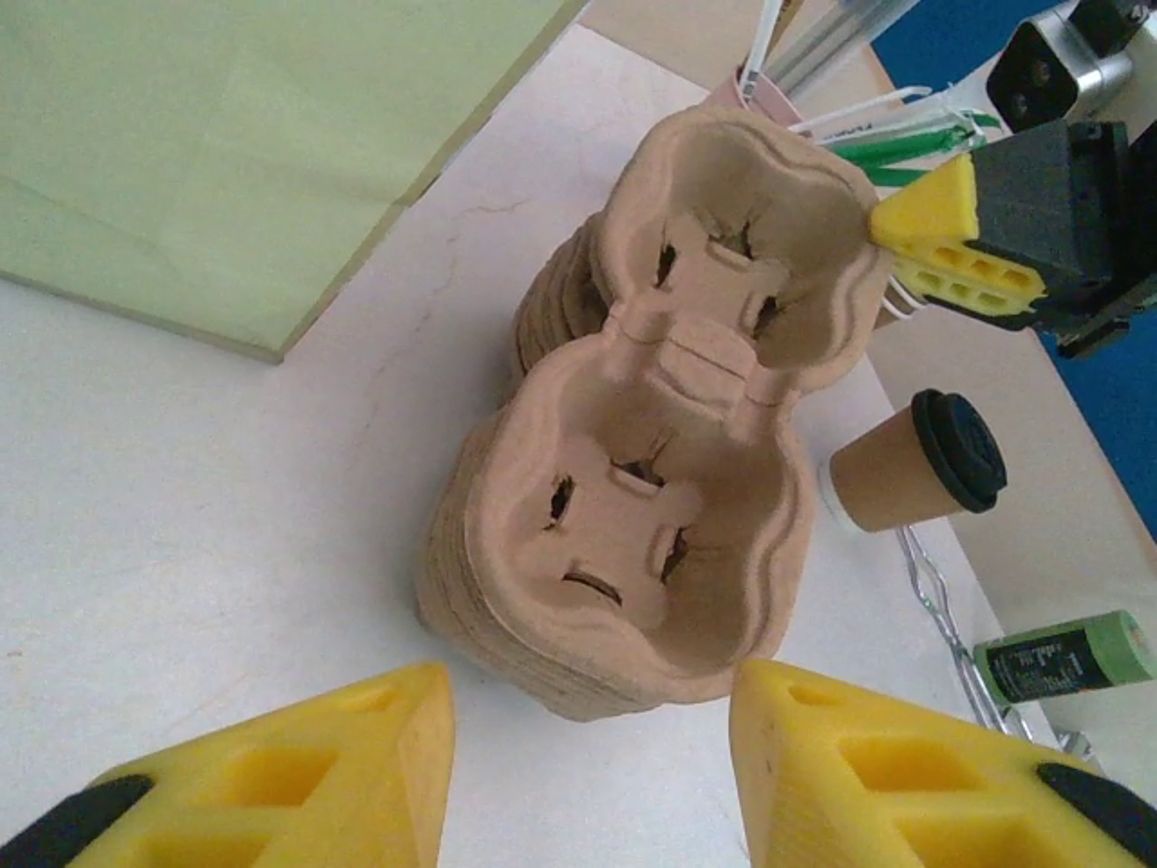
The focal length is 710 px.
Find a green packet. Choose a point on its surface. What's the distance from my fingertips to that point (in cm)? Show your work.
Where the fingertips would meet: pixel (591, 697), depth ≈ 9.4 cm
Green packet: pixel (1067, 657), depth ≈ 51.3 cm
Ahead = object depth - fingertip depth = 51.3 - 9.4 = 41.9 cm
Right of the fingertips ≈ 35.5 cm
Down from the fingertips ≈ 12.9 cm
Total distance = sqrt(ahead^2 + right^2 + down^2) = sqrt(41.9^2 + 35.5^2 + 12.9^2) = 56.4 cm
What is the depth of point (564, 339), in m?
0.276
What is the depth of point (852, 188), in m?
0.271
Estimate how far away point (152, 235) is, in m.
0.198
